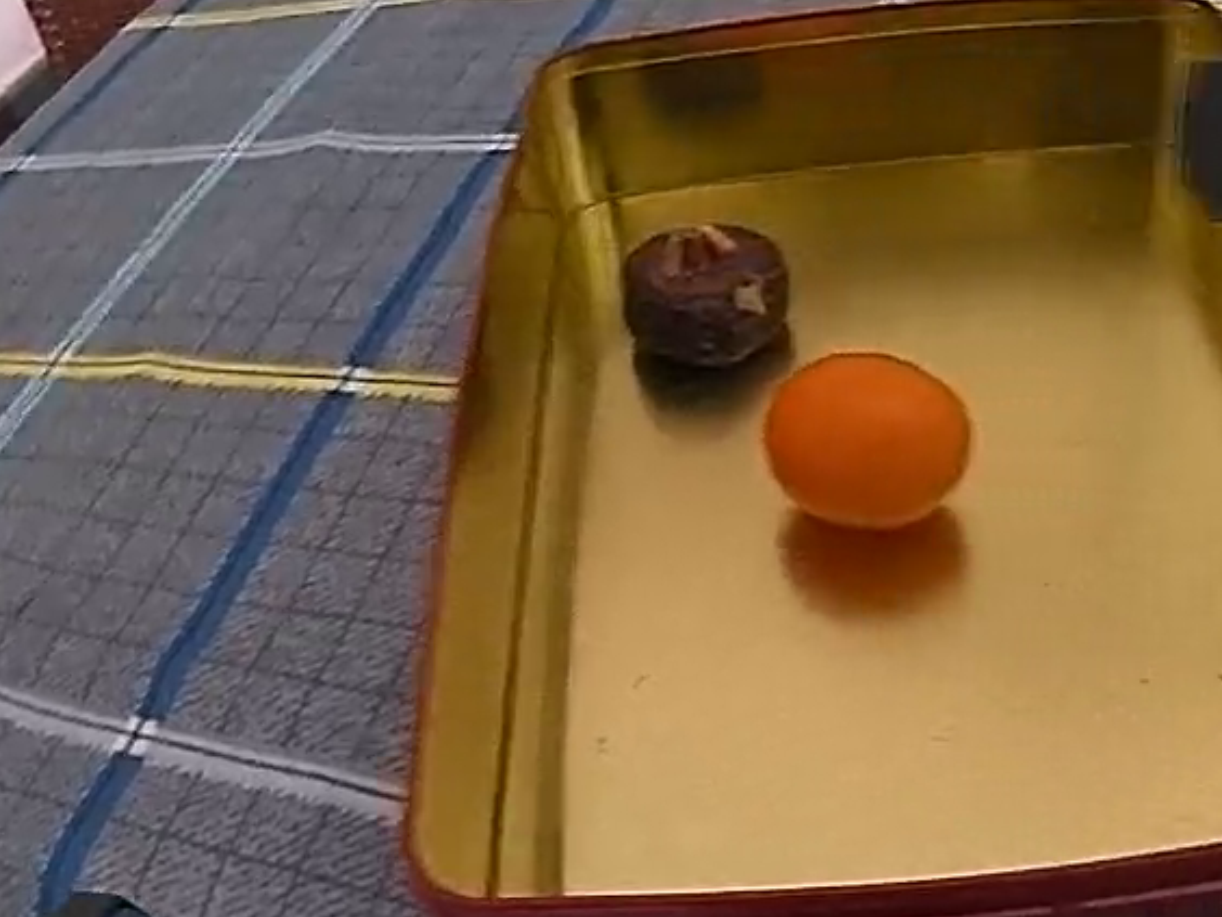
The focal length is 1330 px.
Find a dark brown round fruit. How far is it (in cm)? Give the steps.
Pixel: (707, 295)
Endpoints: (622, 295), (787, 295)
Size in the image = 787 - 622 = 165 px
True size: about 3.7 cm
Distance from the camera = focal length * true size / size in the image = 1330 * 3.7 / 165 = 29.8 cm
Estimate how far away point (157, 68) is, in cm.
48.9
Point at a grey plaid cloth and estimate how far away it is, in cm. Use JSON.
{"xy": [57, 588], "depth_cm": 29.2}
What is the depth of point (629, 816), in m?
0.231
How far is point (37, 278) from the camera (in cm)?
39.3
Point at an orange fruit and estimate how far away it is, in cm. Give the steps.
Pixel: (863, 441)
Endpoints: (763, 440), (971, 440)
Size in the image = 971 - 763 = 208 px
True size: about 4.0 cm
Distance from the camera = focal length * true size / size in the image = 1330 * 4.0 / 208 = 25.6 cm
